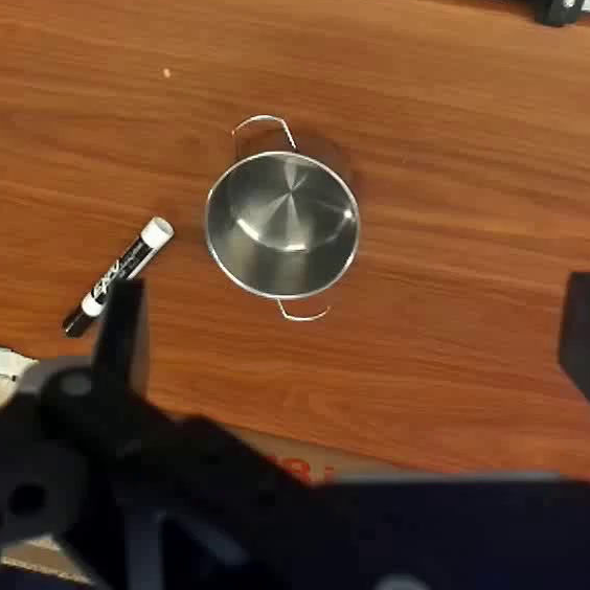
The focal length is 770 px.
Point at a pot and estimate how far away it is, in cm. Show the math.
Pixel: (282, 224)
Endpoints: (210, 189), (352, 260)
Span in pixels = sqrt((352 - 210)^2 + (260 - 189)^2) = 159 px
Real span: about 10.1 cm
Distance from the camera = focal length * real span / span in pixels = 770 * 10.1 / 159 = 48.9 cm
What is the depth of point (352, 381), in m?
0.57
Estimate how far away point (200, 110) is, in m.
0.51
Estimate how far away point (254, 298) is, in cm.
55.6
